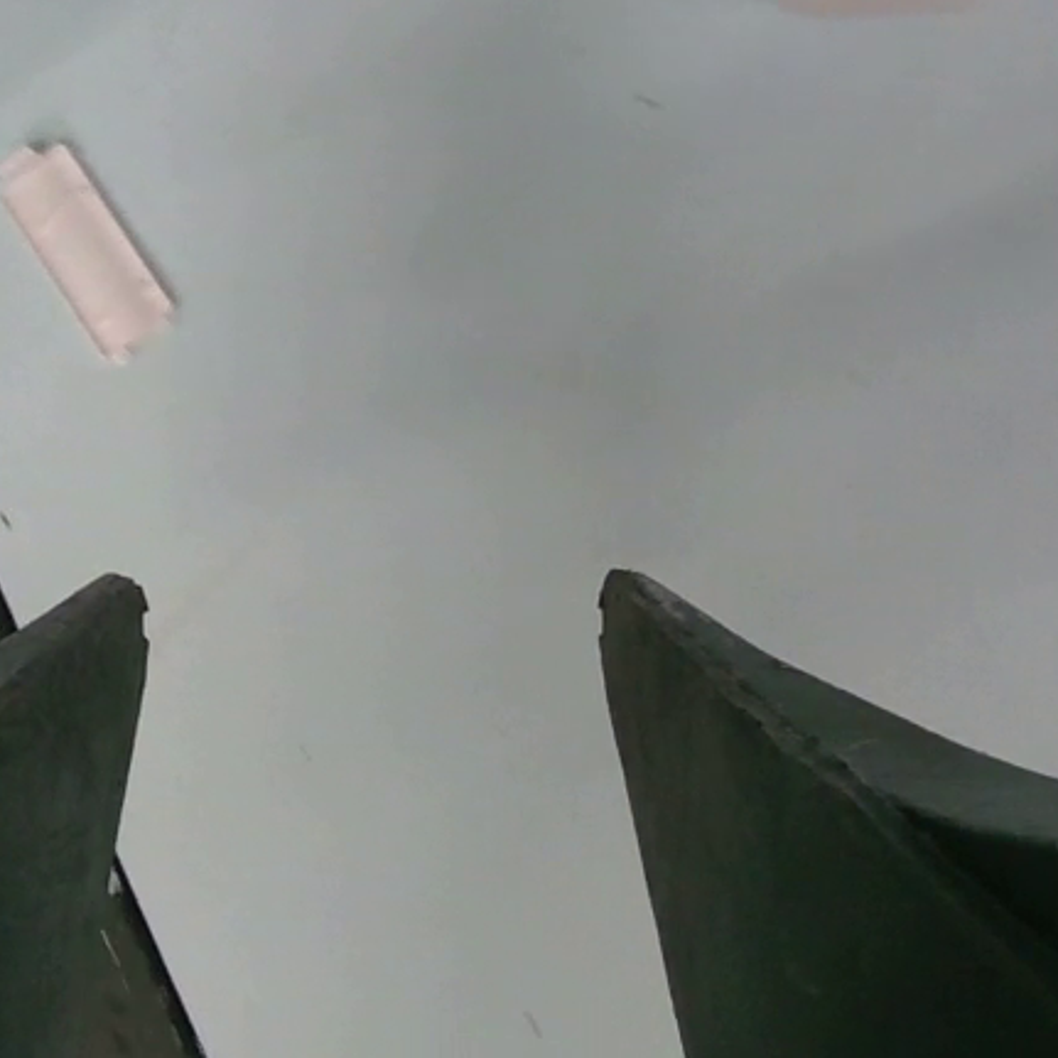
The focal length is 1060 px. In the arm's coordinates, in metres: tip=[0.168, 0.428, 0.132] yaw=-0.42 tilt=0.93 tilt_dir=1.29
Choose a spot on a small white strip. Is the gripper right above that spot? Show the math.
Small white strip: at (94, 261)
Spot straight below the gripper: (461, 555)
Error right in the image ≈ -0.096 m
Error up in the image ≈ 0.076 m
Image right, in the arm's axes = (cos(yaw), sin(yaw)) = (cos(-0.42), sin(-0.42)) = (0.913, -0.408)
Image up, in the arm's axes = (-sin(yaw), cos(yaw)) = (0.408, 0.913)
Move = error right · image right + error up · image up = -0.096 · (0.913, -0.408) + 0.076 · (0.408, 0.913) = (-0.057, 0.109) m
Goal = tip + move = (0.168, 0.428) + (-0.057, 0.109) = (0.111, 0.537) m
Length of the move = √((-0.057)² + 0.109²) = 0.123 m
Lined up (within 0.02 m)? 0.123 ≥ 0.02, so no
